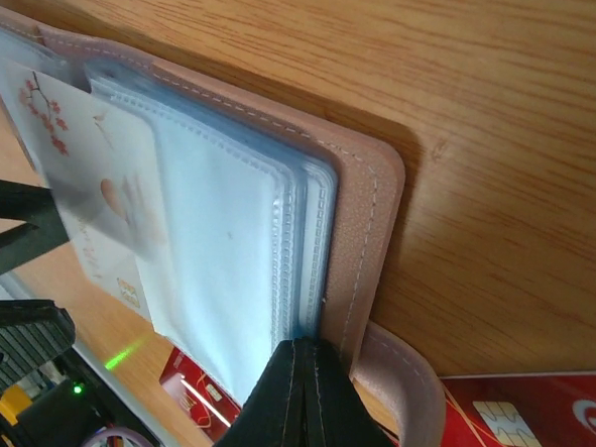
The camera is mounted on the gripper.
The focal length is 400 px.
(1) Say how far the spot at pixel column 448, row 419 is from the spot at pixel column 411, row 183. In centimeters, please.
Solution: roughly 5.5 cm
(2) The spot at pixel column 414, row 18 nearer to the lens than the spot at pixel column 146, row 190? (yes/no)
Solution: yes
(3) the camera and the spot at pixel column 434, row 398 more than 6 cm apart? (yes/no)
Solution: yes
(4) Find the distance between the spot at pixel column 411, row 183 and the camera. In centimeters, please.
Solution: roughly 6.1 cm
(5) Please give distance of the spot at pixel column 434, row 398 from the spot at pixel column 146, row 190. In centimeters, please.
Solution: roughly 8.0 cm
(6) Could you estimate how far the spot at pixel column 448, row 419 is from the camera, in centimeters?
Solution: roughly 8.4 cm
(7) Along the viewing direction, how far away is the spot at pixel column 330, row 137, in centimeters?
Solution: roughly 6.4 cm
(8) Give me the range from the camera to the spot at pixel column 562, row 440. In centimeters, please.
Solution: roughly 6.7 cm
